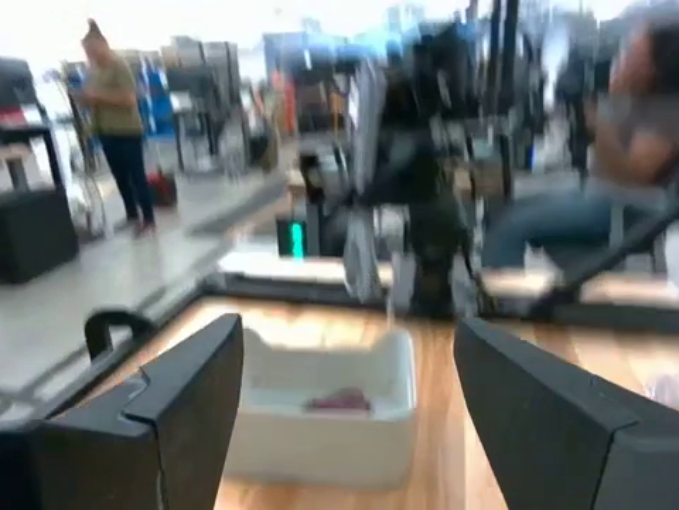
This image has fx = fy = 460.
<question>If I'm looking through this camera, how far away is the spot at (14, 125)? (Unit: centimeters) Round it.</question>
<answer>355 centimeters.</answer>
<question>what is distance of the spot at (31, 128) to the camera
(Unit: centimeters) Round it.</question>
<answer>359 centimeters.</answer>
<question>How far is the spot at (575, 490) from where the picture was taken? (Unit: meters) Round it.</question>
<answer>0.07 meters.</answer>
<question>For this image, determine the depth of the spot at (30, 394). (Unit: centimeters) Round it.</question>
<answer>186 centimeters.</answer>
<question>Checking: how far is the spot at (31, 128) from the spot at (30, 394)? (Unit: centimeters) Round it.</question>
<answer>265 centimeters.</answer>
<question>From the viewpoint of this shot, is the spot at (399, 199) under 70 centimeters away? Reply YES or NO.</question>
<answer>YES.</answer>
